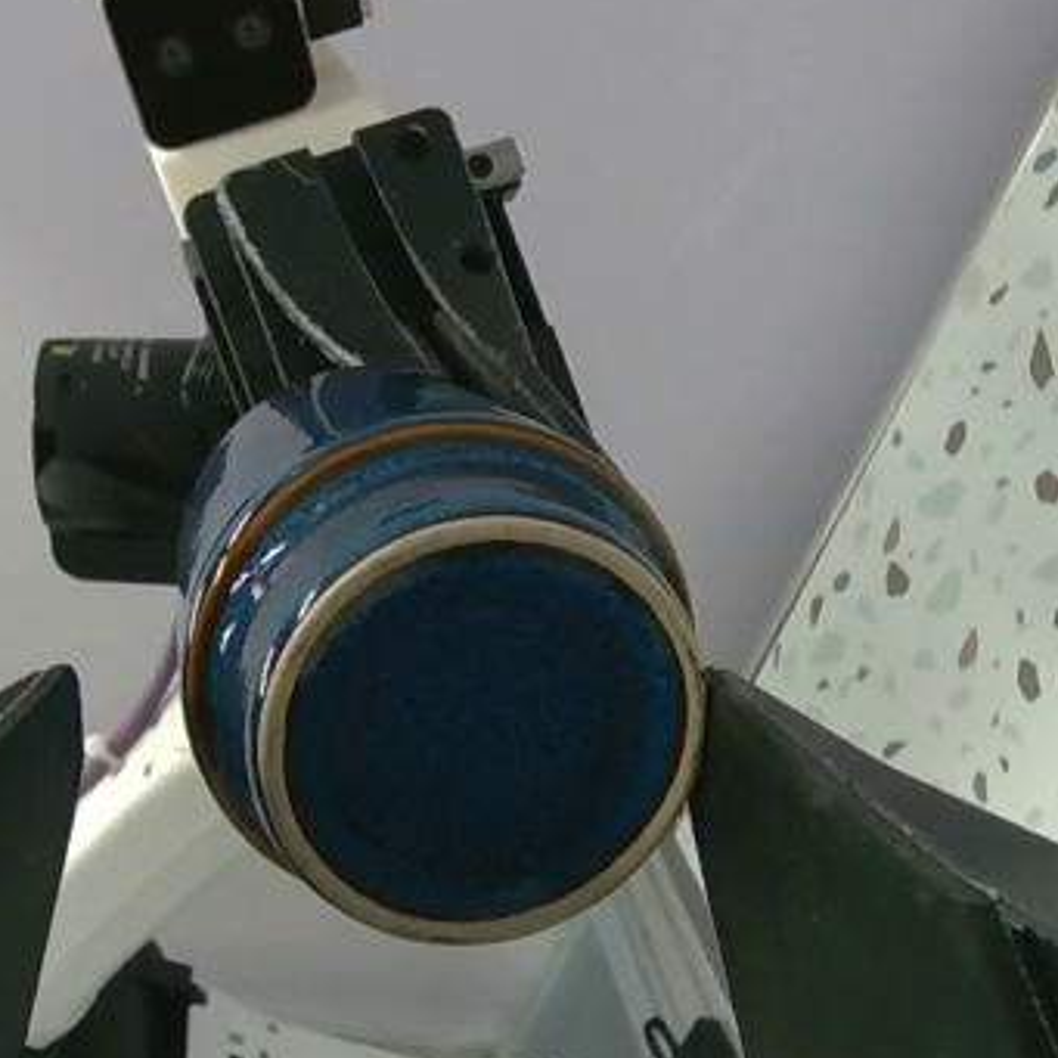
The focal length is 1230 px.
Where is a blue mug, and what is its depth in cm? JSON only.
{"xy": [445, 693], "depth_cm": 13.1}
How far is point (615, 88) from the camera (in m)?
0.647
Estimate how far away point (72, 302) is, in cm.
66.6
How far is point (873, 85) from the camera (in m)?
0.662
